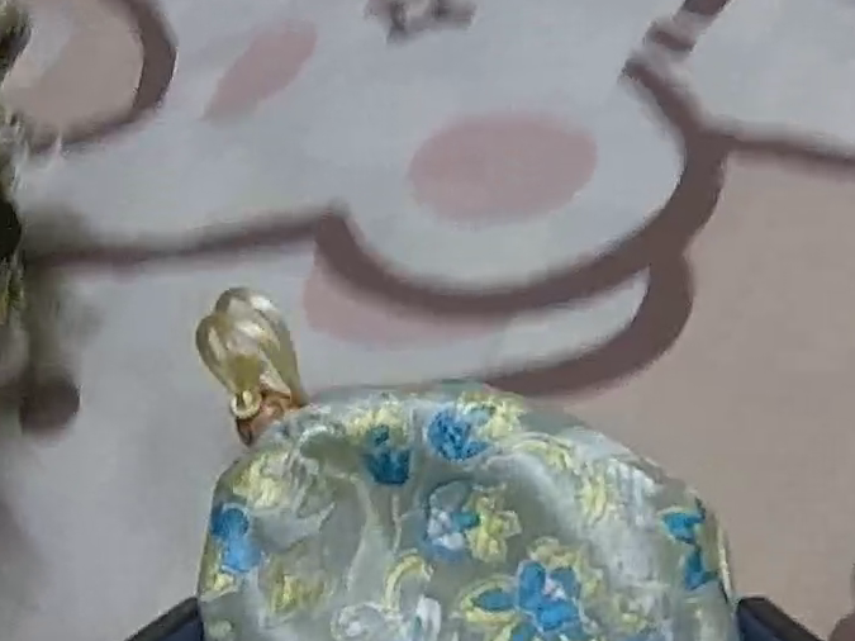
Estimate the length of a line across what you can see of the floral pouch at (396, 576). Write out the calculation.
Real span: about 7.0 cm
Opposite edges: (200, 578), (725, 575)
Span in pixels = sqrt((725 - 200)^2 + (578 - 575)^2) = 525 px
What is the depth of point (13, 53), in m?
0.199
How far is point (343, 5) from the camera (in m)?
0.300
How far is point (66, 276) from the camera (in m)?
0.258
